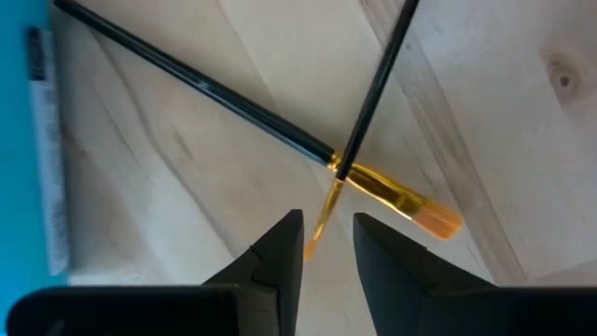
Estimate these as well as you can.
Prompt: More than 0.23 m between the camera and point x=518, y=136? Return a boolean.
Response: False

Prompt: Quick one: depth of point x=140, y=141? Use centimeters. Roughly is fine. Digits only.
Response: 13

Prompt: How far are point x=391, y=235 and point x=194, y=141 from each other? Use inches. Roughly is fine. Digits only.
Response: 3

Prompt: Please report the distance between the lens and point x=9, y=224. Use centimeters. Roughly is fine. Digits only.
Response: 11

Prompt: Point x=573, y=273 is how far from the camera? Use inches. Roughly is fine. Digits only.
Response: 4

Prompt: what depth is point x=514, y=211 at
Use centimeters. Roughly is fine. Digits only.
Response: 11

